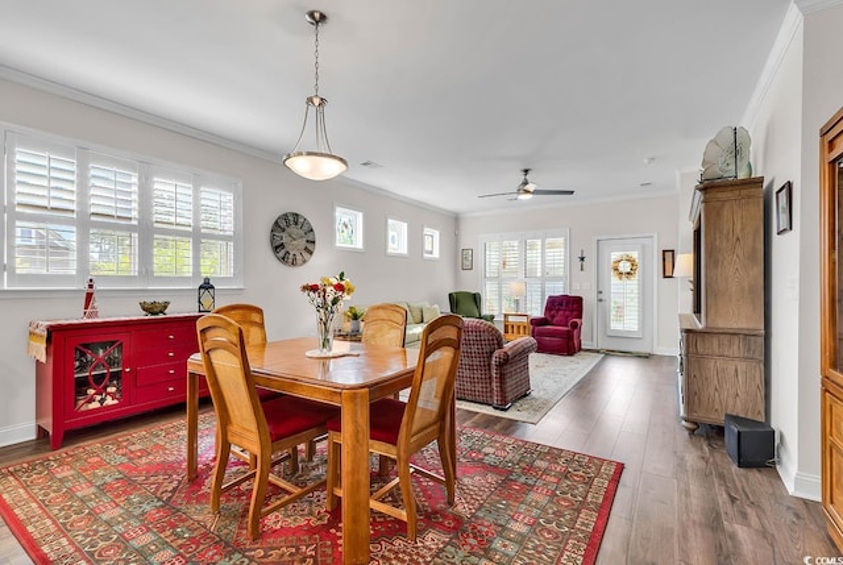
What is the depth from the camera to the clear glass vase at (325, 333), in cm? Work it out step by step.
Edges: (326, 308), (327, 353)
Real size across the view ≈ 27.9 cm
Size in the image = √((327 - 326)² + (353 - 308)²) = 45 px
Focal length ≈ 400 px
Depth = focal length · real size / size in the image = 400 · 27.9 / 45 = 248.0 cm
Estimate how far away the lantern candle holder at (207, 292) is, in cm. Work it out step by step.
Edges: (206, 276), (205, 313)
Real size across the view ≈ 37.1 cm
Size in the image = √((206 - 205)² + (313 - 276)²) = 37 px
Depth = focal length · real size / size in the image = 400 · 37.1 / 37 = 401.1 cm
